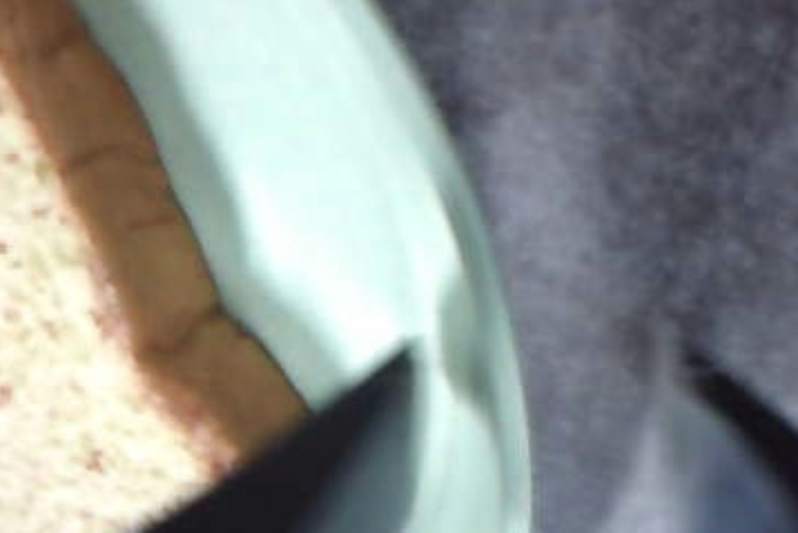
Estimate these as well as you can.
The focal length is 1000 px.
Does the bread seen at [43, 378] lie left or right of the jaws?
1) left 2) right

1

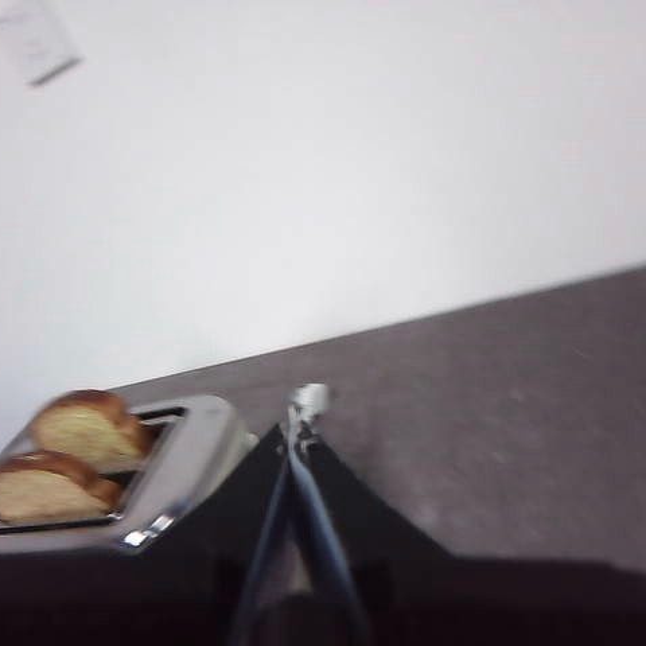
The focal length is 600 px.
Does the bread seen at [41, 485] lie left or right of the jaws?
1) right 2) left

2

